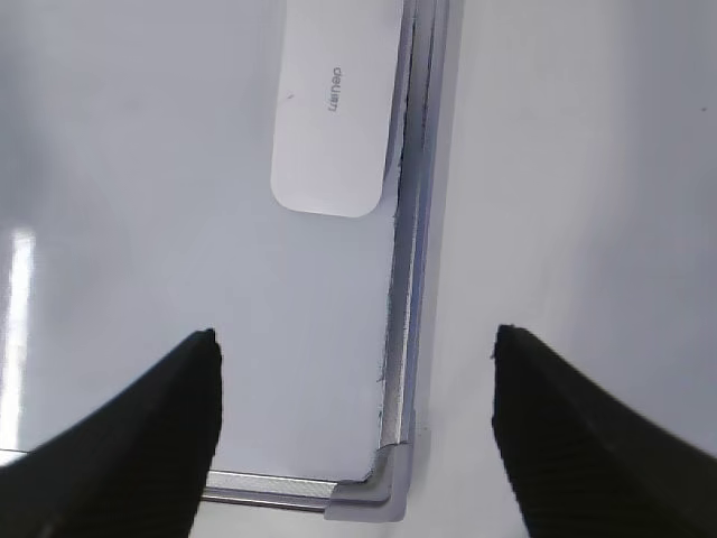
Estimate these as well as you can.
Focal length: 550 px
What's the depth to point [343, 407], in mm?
Close to 338 mm.
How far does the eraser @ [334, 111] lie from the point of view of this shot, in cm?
Approximately 30.2 cm.
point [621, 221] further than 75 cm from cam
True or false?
false
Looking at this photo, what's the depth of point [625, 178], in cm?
It's 33.8 cm away.
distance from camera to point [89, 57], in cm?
The camera is 34.0 cm from point [89, 57].
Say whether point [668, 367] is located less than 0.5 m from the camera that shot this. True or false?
true
